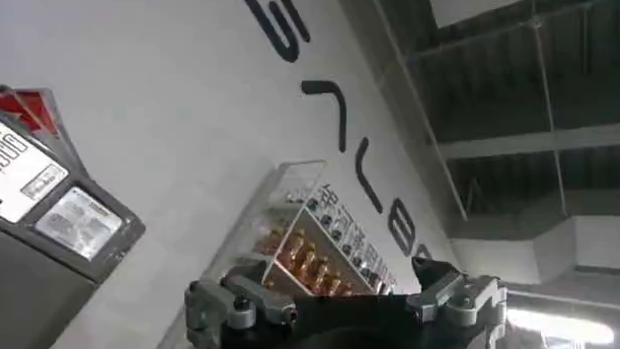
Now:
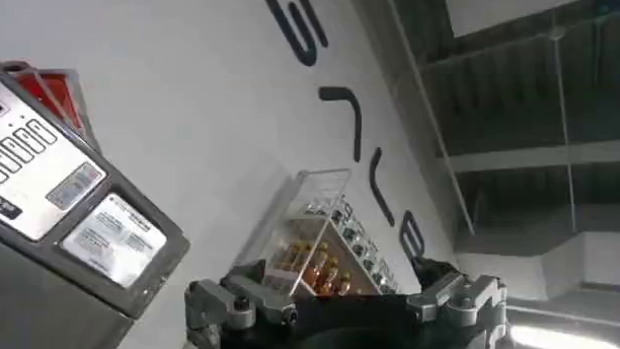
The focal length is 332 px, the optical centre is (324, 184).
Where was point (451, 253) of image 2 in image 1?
[444, 240]
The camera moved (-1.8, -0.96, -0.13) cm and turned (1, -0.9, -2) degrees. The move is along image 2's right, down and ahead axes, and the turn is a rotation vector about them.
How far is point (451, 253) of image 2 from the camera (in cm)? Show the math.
Match in image 1: (444, 240)
Lens distortion: small
Corrected for the turn = (444, 240) rotated by (-1, 0.9, 2) degrees = (448, 251)
Parallax in x = 448 - 451 = -3 px, too small to triangulate
Depth by eye ≈ 361.2 cm
